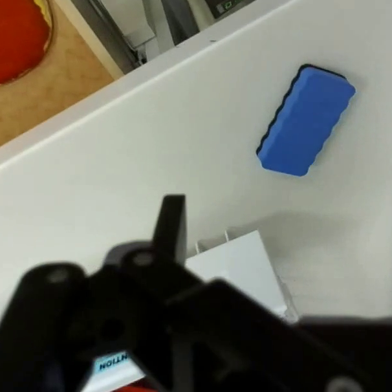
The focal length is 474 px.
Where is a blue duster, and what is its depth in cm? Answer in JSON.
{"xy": [306, 119], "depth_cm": 43.5}
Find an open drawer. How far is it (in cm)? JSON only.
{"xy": [13, 107], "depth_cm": 56.8}
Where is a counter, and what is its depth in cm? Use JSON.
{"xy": [116, 160], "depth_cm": 44.6}
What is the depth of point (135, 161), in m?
0.451
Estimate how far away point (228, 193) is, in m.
0.498
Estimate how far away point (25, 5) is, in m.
0.492
